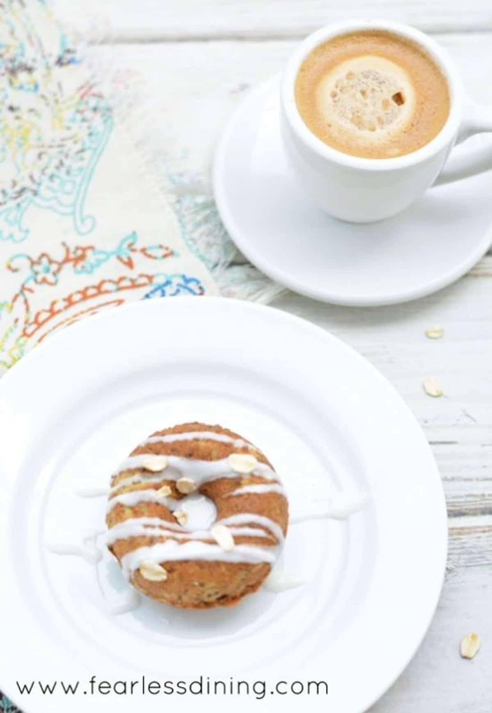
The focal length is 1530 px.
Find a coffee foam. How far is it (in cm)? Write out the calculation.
Location: (372, 95)
Edge pixels: (297, 80), (448, 108)
Apparent size = sqrt((448 - 297)**2 + (108 - 80)**2) = 154 px
Real size ~ 6.3 cm
Distance = focal length * real size / apparent size = 1530 * 6.3 / 154 = 62.6 cm
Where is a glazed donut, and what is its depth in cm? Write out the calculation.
Location: (166, 518)
Edge pixels: (192, 423), (200, 608)
Apparent size = sqrt((200 - 192)**2 + (608 - 423)**2) = 185 px
Real size ~ 6.9 cm
Distance = focal length * real size / apparent size = 1530 * 6.9 / 185 = 57.1 cm
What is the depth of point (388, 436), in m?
0.596
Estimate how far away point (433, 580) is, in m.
0.563
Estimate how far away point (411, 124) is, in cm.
62.4
